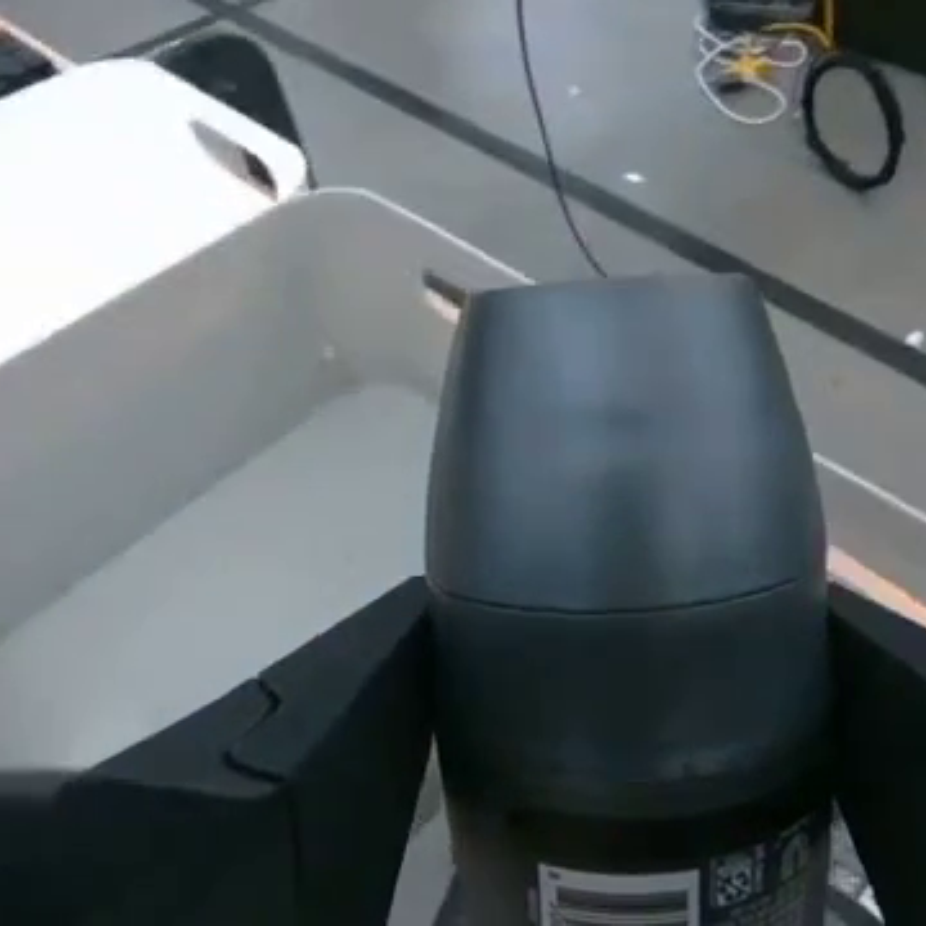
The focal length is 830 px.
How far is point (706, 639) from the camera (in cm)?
7.9
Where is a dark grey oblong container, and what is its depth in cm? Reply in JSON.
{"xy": [628, 464], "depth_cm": 8.2}
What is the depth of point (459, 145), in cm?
198.8
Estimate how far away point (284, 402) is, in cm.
28.0
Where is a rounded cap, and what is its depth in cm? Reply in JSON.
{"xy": [628, 387], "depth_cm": 8.4}
